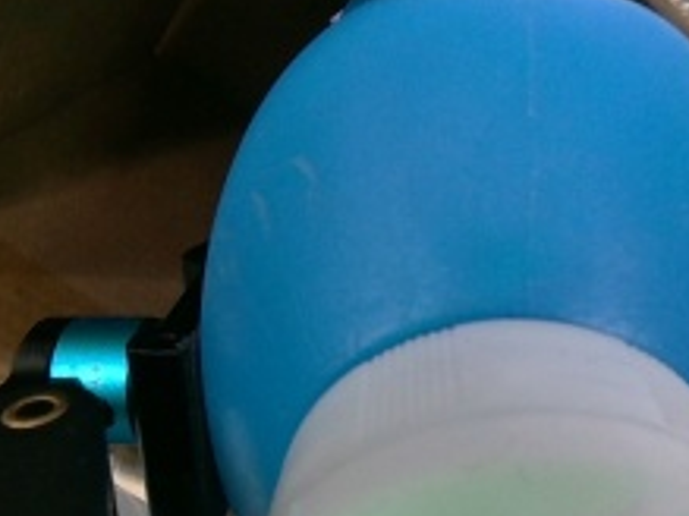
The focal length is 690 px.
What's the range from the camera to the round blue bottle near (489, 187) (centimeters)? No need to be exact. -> 8
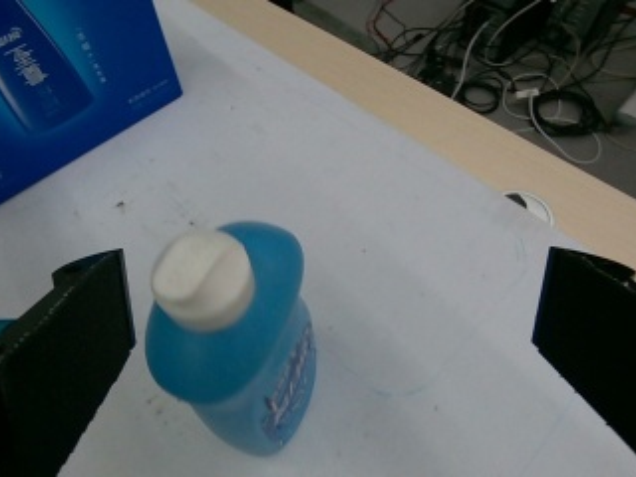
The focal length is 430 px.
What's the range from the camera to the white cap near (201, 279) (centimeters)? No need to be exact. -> 12
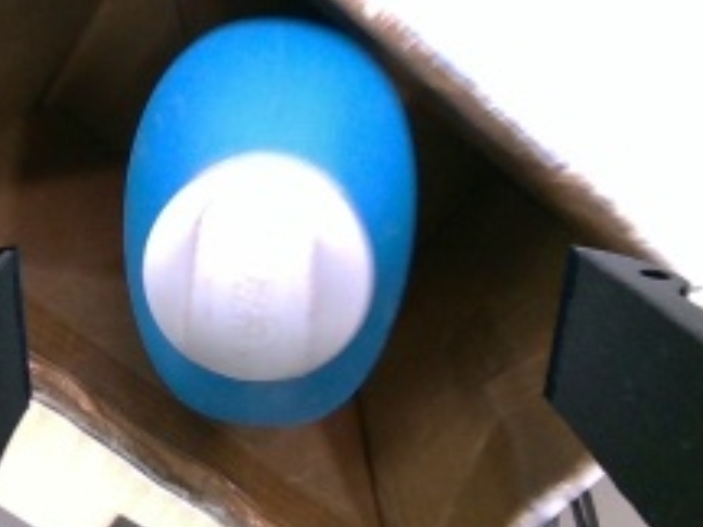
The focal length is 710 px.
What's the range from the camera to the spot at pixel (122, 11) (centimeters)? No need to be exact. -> 26
